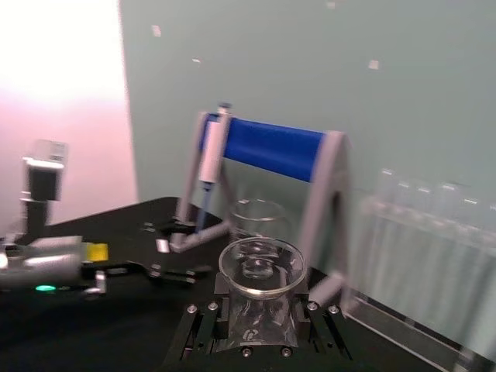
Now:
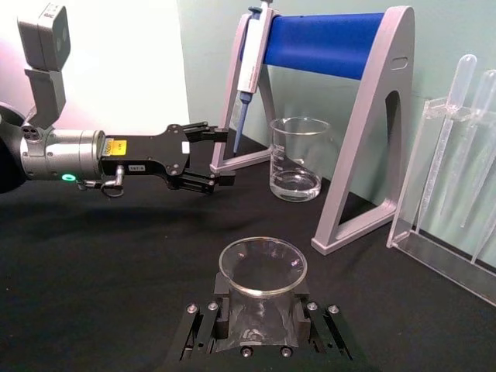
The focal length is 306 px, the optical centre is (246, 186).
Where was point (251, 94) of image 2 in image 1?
[212, 184]
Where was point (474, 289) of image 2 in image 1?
[414, 350]
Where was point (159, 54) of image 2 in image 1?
[108, 128]
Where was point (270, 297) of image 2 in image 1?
moved
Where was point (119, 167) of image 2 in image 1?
[100, 273]
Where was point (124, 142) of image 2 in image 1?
[104, 246]
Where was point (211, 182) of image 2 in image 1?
[192, 280]
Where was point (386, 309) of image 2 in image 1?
out of view
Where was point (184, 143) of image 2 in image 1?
[160, 241]
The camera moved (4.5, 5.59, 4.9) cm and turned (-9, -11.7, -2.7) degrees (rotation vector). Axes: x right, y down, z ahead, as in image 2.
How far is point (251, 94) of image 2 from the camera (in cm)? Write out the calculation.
Same point in image 1: (212, 184)
Lens distortion: small
Corrected for the turn = (212, 184) rotated by (9, 11.7, 2.7) degrees = (276, 135)
Disparity in y = 135 − 94 = 41 px
Pixels from centre = 135 − 186 = -51 px
Depth = (focal length × move down − pixels from centre × move ahead) / disparity = (306 × 5.59 − (-51) × 4.9) / 41 = (1710.54 − (-249.9)) / 41 = 1960.44 / 41 = 47.8 cm
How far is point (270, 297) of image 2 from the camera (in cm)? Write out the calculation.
Same point in image 1: it moved, so can't triangulate
Estimated depth ≈ 13.8 cm
